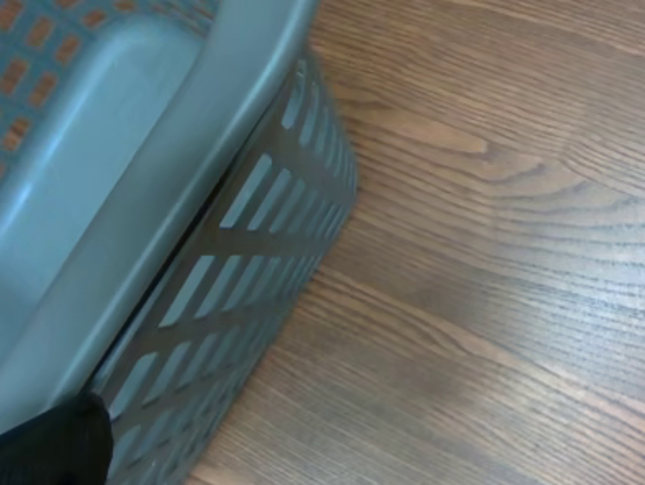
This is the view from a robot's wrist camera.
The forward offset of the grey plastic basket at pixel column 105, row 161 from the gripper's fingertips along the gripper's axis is 12 inches.
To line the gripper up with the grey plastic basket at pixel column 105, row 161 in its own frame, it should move 8 inches to the left and 2 inches down.
